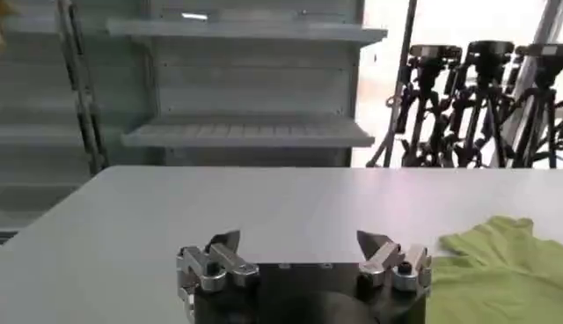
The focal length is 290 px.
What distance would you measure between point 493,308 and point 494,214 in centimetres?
22.5

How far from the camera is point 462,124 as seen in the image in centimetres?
122.5

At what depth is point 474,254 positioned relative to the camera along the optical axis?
14.58 inches

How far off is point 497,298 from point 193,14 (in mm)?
1360

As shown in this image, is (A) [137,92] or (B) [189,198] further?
(A) [137,92]

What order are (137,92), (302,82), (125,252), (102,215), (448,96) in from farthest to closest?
1. (302,82)
2. (137,92)
3. (448,96)
4. (102,215)
5. (125,252)

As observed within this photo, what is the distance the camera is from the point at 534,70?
4.212ft

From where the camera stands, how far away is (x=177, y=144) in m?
1.034

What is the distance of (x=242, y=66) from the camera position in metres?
1.293

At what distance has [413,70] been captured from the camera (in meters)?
1.207

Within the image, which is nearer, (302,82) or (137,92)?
(137,92)

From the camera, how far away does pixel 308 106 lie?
4.505 feet

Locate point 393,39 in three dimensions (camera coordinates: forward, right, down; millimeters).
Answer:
(1376, 529, -602)

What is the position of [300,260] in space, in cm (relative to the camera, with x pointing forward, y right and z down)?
(35.2, 2.2, 11.4)

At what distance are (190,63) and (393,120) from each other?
2.924ft

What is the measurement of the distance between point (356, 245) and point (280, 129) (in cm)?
80.4

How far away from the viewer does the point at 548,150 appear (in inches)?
49.16

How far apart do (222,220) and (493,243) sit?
0.378 metres

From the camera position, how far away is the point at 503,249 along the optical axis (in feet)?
1.248

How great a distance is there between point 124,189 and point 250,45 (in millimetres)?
954

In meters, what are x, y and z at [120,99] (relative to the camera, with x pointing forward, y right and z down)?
(1.037, -0.580, -0.239)

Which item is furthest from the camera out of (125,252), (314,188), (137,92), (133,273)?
(137,92)

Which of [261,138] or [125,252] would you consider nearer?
[125,252]
